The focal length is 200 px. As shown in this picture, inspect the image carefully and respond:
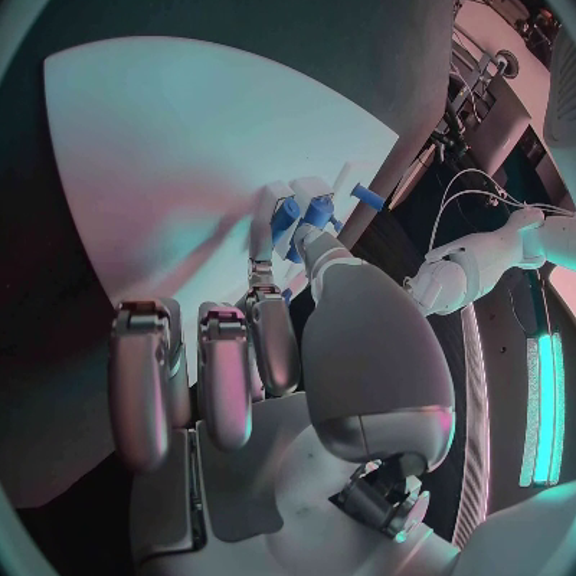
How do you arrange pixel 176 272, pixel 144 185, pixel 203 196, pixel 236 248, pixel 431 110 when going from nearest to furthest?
pixel 144 185 < pixel 203 196 < pixel 176 272 < pixel 236 248 < pixel 431 110

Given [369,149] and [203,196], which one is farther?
[369,149]

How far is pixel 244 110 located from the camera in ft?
0.244

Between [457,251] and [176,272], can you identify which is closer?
[176,272]

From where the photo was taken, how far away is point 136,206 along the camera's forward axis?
2.60 inches

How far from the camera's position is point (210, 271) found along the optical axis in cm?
14.5

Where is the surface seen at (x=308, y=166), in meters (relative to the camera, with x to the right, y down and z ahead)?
(0.017, -0.079, 0.144)

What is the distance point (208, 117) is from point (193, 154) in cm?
1.5

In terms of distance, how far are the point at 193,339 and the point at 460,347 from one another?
2.799 meters

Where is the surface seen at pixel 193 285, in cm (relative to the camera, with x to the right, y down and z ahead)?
(-7.3, -0.1, 13.9)

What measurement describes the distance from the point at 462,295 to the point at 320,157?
35.8 centimetres

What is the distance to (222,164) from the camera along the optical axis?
0.289 ft

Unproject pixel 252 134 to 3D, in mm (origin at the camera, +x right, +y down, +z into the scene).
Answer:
(-19, -64, 88)

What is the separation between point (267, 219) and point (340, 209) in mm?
160

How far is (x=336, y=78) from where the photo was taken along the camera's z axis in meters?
0.095

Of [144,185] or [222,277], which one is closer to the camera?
[144,185]

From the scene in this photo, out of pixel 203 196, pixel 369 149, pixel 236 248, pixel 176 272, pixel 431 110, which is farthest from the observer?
pixel 431 110

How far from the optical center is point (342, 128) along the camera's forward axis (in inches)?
5.43

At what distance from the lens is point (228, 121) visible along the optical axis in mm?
73

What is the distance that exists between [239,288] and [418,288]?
0.321 meters

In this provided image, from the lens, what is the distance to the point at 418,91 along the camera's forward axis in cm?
18.8

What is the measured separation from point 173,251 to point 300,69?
0.107 meters

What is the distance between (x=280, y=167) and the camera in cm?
12.2
